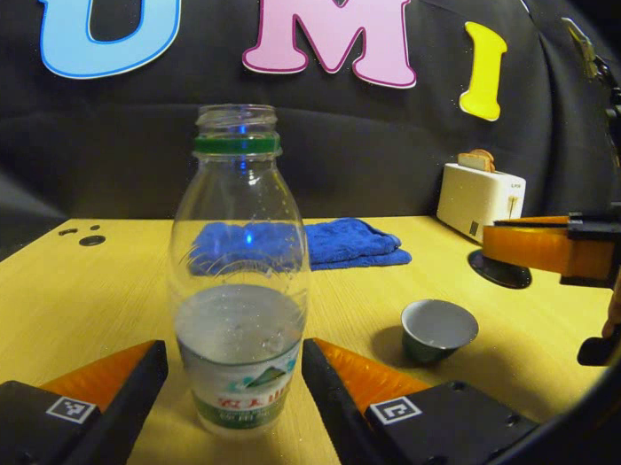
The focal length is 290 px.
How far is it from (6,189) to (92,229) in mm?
232

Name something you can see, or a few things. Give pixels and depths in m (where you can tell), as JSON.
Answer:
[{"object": "capless water bottle", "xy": [239, 272]}, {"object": "wooden table", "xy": [34, 308], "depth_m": 0.201}, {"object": "open teacup", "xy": [436, 329]}]

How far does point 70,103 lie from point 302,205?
19.28 inches

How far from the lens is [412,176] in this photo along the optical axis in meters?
0.604

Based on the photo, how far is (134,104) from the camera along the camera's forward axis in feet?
1.148

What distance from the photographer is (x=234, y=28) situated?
1.099 feet

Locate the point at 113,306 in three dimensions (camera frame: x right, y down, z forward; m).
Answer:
(-0.213, 0.101, 0.252)

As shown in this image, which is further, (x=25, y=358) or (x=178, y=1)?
(x=178, y=1)

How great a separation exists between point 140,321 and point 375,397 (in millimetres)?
249

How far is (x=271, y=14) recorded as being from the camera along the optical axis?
13.28 inches

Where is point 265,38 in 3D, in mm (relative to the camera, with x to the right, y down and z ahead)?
(-47, -357, 359)

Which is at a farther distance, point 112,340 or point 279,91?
point 279,91

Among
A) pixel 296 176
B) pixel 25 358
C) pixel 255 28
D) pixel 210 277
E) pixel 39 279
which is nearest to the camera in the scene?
pixel 210 277

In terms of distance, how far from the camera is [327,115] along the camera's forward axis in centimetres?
46.7

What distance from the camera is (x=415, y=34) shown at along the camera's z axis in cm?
43.0

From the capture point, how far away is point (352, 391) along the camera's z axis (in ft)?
0.338

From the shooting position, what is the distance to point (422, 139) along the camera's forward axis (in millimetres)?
565

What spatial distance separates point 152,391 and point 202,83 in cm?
46.0
